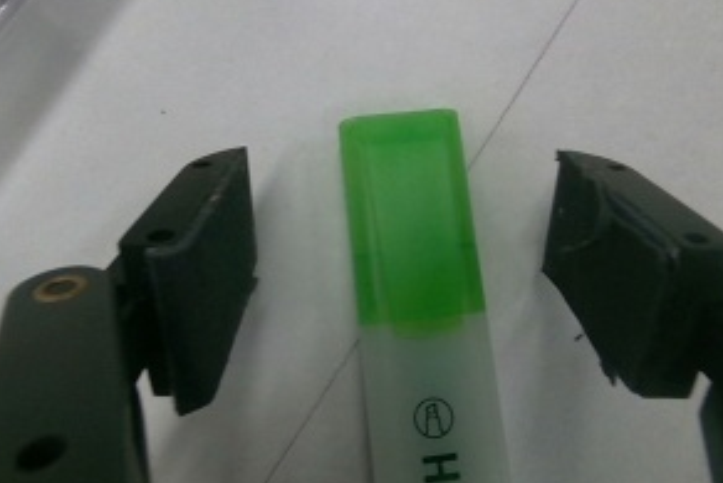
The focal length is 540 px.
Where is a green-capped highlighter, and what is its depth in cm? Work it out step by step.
Position in the image: (434, 412)
Edges: (361, 335), (487, 320)
Size in pixels = √((487 − 361)² + (335 − 320)²) = 127 px
True size ≈ 2.3 cm
Distance = focal length × true size / size in pixels = 540 × 2.3 / 127 = 9.8 cm
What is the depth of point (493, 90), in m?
0.117
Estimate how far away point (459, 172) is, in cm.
10.2
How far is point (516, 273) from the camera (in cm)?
11.2
